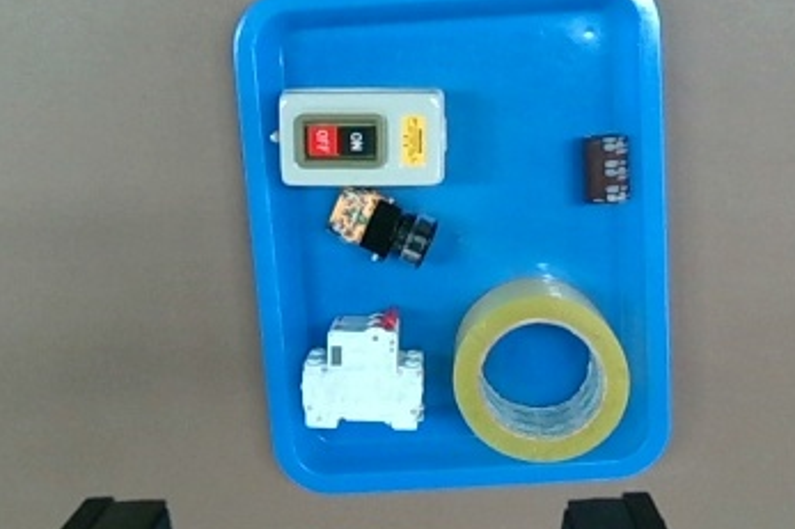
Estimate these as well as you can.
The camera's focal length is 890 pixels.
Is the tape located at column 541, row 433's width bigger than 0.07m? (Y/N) Y.
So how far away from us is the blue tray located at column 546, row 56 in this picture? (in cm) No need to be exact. 58
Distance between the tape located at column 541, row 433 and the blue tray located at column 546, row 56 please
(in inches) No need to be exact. 10
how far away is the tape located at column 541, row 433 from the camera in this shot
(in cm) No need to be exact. 58
